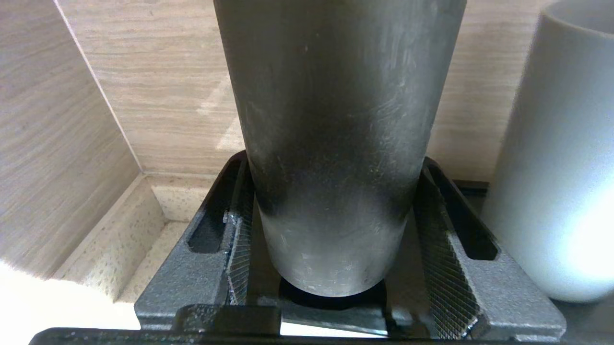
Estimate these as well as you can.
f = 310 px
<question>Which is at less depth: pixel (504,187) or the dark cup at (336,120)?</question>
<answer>the dark cup at (336,120)</answer>
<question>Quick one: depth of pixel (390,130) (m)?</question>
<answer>0.094 meters</answer>
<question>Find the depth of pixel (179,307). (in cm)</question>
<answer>8.4 centimeters</answer>
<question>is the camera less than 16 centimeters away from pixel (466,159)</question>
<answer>no</answer>
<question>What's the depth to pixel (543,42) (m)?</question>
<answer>0.109 meters</answer>
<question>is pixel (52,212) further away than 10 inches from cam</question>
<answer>no</answer>
